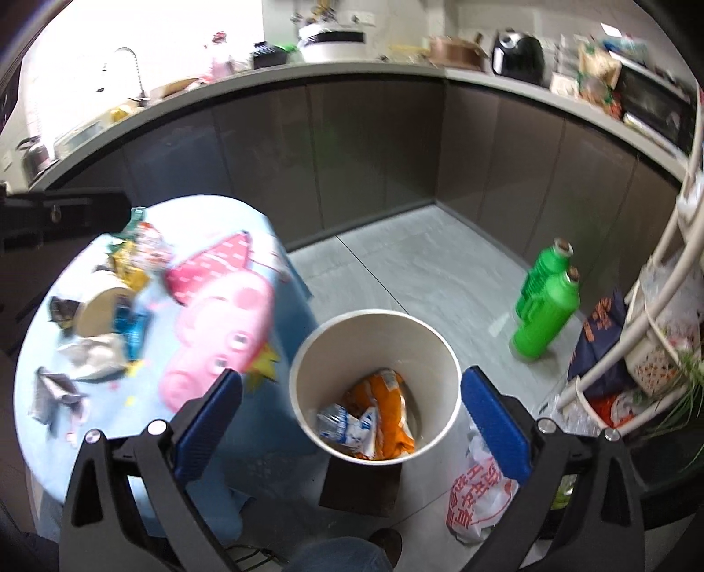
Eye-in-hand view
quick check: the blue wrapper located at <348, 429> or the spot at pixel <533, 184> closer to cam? The blue wrapper located at <348, 429>.
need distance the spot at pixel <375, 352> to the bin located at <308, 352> 126 millimeters.
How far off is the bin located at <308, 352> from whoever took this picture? 324 millimeters.
